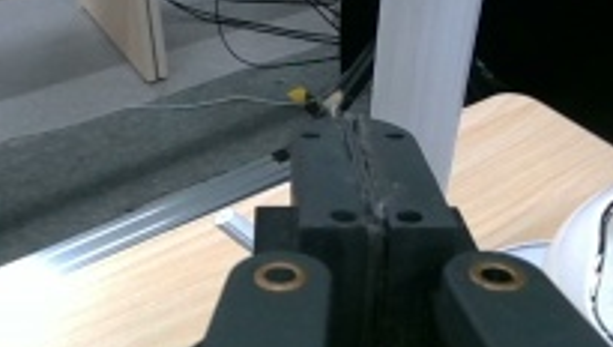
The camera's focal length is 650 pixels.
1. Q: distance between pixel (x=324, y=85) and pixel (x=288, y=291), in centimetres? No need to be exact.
It comes to 171 cm.
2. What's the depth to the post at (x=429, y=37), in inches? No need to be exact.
Around 5 in.
